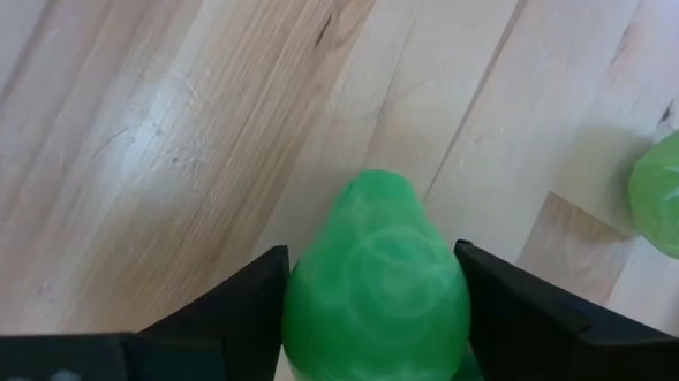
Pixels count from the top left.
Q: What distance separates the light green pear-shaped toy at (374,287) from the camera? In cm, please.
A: 7.4
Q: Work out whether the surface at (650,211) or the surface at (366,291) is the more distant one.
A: surface at (650,211)
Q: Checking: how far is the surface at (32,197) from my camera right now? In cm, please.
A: 10.0
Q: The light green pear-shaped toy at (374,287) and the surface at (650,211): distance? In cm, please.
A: 11.1
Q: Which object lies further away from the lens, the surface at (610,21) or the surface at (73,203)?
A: surface at (610,21)
